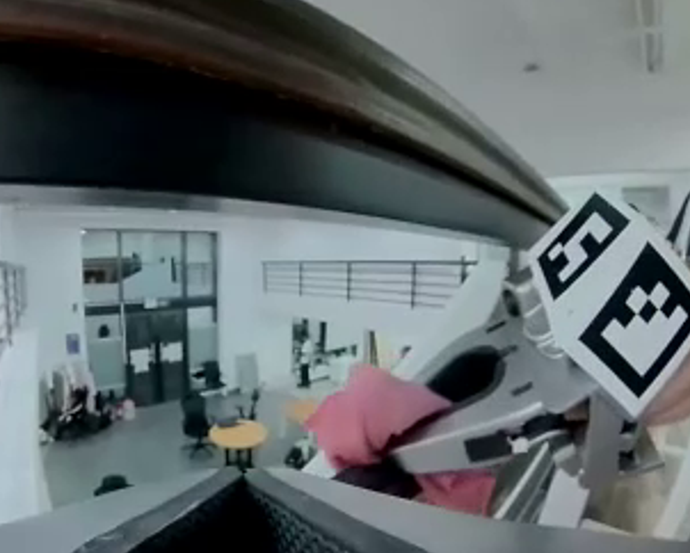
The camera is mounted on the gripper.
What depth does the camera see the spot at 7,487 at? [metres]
0.731 metres

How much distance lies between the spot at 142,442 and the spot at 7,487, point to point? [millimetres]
6219 millimetres

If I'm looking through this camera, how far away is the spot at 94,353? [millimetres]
6323 millimetres

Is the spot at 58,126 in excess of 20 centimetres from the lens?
nope

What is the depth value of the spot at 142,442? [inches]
223.3 inches

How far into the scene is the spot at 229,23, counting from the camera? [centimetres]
11.6 centimetres

